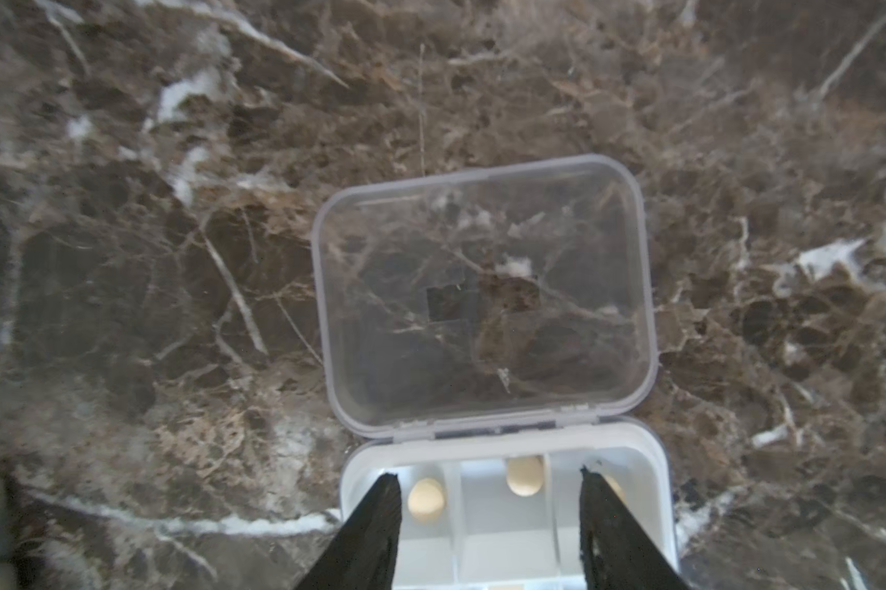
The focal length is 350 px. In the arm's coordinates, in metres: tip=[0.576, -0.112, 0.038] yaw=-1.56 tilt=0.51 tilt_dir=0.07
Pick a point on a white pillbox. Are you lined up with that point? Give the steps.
White pillbox: pixel (506, 524)
Spot straight below the gripper: (490, 467)
Error right in the image ≈ 0.005 m
Error up in the image ≈ -0.018 m
Image right, in the arm's axes = (cos(yaw), sin(yaw)) = (cos(-1.56), sin(-1.56)) = (0.011, -1.000)
Image up, in the arm's axes = (-sin(yaw), cos(yaw)) = (1.000, 0.011)
Move = error right * image right + error up * image up = 0.005 * (0.011, -1.000) + (-0.018) * (1.000, 0.011) = (-0.018, -0.005) m
New position = tip + move = (0.576, -0.112) + (-0.018, -0.005) = (0.558, -0.117) m
Length of the move = sqrt((-0.018)^2 + (-0.005)^2) = 0.019 m
Lined up (within 0.02 m)? 0.019 < 0.02, so yes
